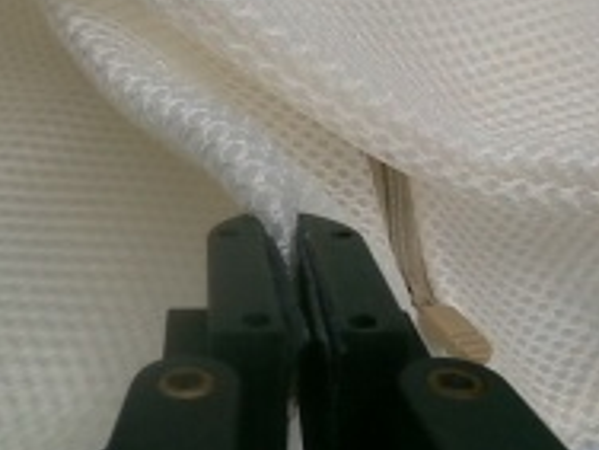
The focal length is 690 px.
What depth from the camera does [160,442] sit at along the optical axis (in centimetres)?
6.2

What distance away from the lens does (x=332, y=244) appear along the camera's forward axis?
0.099 meters

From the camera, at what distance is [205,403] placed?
6.8 cm

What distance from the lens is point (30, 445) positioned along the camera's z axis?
129mm

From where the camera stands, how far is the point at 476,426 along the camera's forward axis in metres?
0.067

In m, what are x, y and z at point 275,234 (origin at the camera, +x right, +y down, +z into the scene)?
(-0.004, 0.002, 0.109)

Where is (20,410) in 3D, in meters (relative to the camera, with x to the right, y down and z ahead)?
(-0.056, 0.037, 0.132)

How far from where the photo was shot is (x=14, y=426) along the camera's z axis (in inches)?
5.10

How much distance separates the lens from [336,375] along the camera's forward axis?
79mm

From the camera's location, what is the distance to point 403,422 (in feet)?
0.240

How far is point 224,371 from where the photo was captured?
0.073 m
